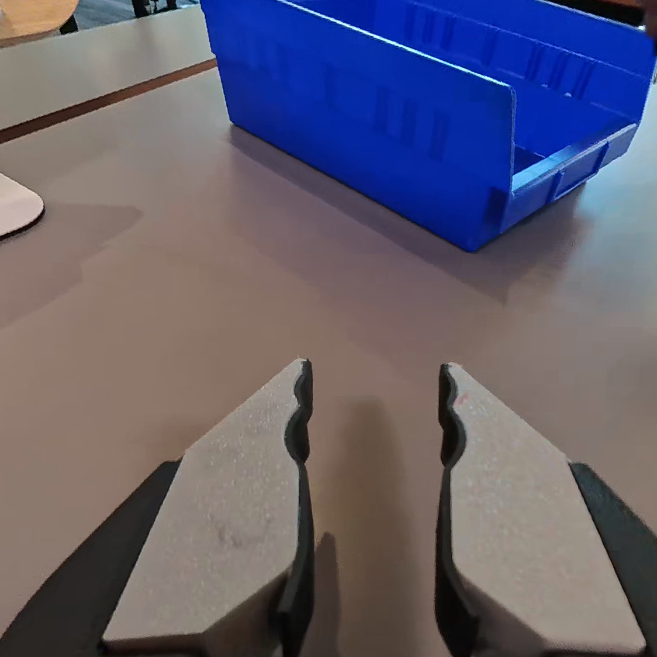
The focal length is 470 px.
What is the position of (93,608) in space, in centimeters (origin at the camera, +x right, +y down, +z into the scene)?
(-3.3, 4.0, 6.4)

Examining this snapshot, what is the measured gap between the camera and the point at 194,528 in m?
0.077

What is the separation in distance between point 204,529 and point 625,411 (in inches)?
9.05

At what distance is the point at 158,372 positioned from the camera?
9.45 inches

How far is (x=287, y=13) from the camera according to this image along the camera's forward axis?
13.77 inches

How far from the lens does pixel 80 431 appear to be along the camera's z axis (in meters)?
0.213

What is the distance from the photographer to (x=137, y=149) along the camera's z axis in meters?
0.420

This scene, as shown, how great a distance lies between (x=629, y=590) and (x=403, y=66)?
0.302m

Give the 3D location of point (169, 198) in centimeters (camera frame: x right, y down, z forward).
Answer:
(-10.9, -8.5, 36.7)

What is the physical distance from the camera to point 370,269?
0.313 m

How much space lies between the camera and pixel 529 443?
91mm

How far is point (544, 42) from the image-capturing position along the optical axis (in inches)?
16.91

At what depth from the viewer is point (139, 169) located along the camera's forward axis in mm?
398

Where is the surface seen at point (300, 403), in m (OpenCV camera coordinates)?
(-0.006, 0.019, 0.111)
